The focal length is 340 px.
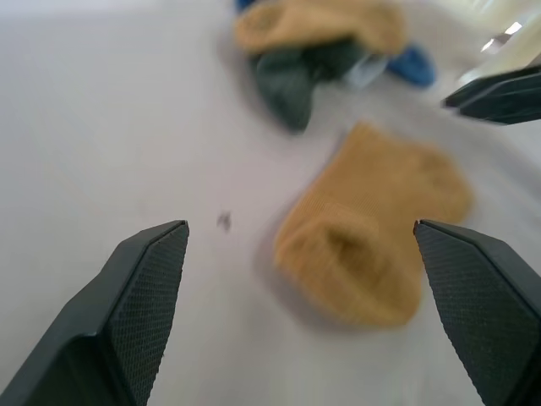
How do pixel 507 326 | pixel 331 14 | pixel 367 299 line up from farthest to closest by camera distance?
pixel 331 14 > pixel 367 299 > pixel 507 326

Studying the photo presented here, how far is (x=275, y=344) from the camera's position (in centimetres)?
13.2

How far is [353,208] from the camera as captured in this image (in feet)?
0.589

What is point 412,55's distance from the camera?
355mm

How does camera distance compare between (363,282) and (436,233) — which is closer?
(436,233)

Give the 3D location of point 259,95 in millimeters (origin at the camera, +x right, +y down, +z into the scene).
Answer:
(-9, -78, 236)

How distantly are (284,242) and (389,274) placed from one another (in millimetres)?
50

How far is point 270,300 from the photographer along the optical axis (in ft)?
0.470

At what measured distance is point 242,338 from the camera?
0.128 m

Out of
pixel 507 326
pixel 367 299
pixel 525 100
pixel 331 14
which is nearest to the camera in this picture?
pixel 507 326

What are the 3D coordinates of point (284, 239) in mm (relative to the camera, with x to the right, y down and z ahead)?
(6, 17, 160)

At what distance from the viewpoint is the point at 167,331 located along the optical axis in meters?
0.083

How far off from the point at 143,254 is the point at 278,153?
14.3cm

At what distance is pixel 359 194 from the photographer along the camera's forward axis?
19.2 centimetres

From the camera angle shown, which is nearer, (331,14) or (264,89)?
(264,89)

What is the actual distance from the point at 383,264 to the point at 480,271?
0.083 m

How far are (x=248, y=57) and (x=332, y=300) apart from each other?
0.180 m

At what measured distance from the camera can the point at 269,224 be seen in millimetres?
169

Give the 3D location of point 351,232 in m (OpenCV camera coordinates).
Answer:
(0.037, 0.013, 0.155)

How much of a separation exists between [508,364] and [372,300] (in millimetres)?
83

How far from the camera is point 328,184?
19.2 centimetres

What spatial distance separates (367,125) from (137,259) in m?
0.214

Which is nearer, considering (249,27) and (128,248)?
(128,248)
